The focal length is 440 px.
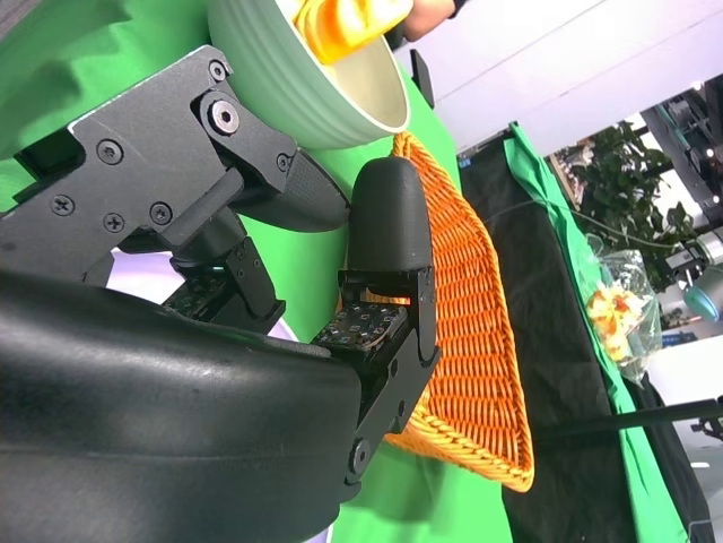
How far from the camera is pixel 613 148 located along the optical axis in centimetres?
457.0

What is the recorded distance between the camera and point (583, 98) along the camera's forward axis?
254.8cm

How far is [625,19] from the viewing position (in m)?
2.24

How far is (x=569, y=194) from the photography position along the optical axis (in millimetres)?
3201

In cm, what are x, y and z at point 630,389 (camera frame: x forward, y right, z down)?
(96.4, 58.4, 26.4)

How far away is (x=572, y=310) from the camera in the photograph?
2.972 feet

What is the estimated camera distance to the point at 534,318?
0.94 m

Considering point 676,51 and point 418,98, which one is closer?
point 418,98

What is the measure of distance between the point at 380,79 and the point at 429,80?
0.78 m

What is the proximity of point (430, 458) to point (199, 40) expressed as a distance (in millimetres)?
402

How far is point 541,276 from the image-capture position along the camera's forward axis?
981 millimetres

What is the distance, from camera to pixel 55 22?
0.27 metres

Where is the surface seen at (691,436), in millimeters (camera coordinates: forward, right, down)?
(1240, 927, 474)

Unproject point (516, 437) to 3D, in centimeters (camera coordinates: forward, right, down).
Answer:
(36.9, 12.6, 14.1)

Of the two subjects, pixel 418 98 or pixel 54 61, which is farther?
pixel 418 98

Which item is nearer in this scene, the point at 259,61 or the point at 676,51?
the point at 259,61

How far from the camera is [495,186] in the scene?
3.842ft

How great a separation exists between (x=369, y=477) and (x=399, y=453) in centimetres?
4.5

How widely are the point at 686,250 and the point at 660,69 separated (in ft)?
6.34

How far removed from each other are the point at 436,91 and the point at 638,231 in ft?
9.39

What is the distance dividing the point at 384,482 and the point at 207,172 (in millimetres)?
304

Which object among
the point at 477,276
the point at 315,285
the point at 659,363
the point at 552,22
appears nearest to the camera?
the point at 315,285

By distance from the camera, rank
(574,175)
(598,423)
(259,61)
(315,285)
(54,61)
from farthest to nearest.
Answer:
(574,175) > (598,423) > (315,285) > (259,61) > (54,61)
